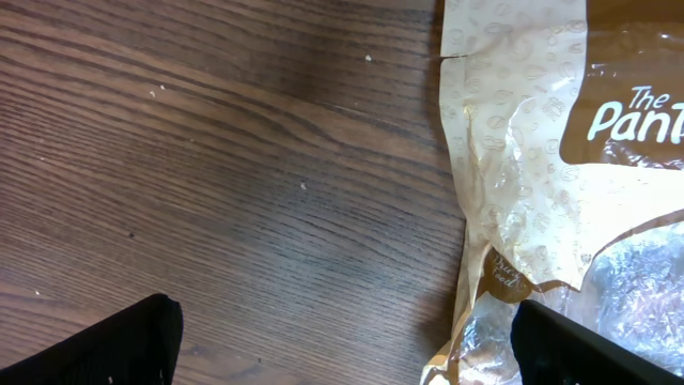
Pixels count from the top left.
Q: The gripper should point straight at the snack bag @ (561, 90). How far must it move in each in-plane direction?
A: right: 2.8 inches / up: 2.1 inches
Q: Measure how far the label @ (623, 132) is from the gripper's fingertips.
A: 4.4 inches
Q: how far forward along the gripper's pointing direction is the snack bag relative to the finger tips
A: 1.7 inches
